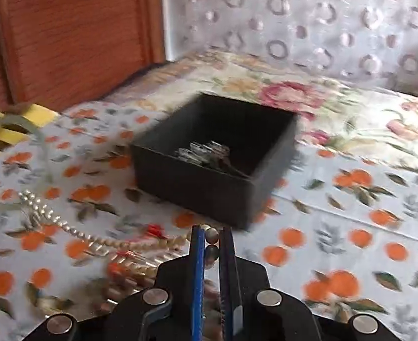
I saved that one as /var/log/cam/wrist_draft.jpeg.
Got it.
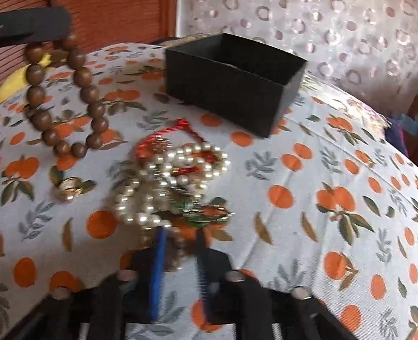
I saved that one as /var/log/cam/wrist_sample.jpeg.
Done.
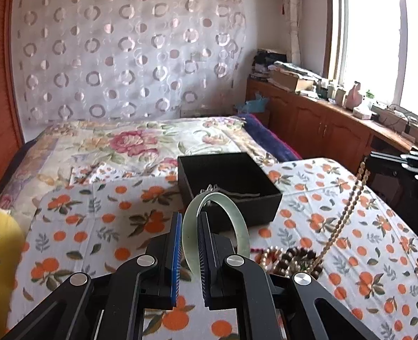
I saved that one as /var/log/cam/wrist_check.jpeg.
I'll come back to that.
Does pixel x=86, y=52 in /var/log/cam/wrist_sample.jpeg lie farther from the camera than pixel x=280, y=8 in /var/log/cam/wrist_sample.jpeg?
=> no
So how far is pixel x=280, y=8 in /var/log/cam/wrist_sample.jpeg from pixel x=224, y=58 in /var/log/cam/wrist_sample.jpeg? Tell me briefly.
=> Approximately 184.1 cm.
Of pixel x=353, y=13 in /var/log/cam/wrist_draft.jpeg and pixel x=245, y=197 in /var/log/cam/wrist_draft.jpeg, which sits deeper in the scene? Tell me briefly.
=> Pixel x=353, y=13 in /var/log/cam/wrist_draft.jpeg sits farther back.
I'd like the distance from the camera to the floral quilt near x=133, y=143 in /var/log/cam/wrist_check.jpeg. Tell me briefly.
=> Depth: 111.4 cm.
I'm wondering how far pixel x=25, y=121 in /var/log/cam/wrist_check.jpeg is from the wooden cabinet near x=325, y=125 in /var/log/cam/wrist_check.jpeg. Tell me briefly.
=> My estimate is 268.0 cm.
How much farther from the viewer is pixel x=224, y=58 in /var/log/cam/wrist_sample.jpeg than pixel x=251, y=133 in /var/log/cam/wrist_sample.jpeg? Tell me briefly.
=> The gap is 8.2 cm.
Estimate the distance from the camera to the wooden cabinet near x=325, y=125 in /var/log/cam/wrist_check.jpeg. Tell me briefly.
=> Estimated at 144.7 cm.
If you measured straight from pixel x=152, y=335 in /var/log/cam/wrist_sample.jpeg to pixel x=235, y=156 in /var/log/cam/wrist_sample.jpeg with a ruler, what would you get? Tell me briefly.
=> Approximately 14.4 cm.
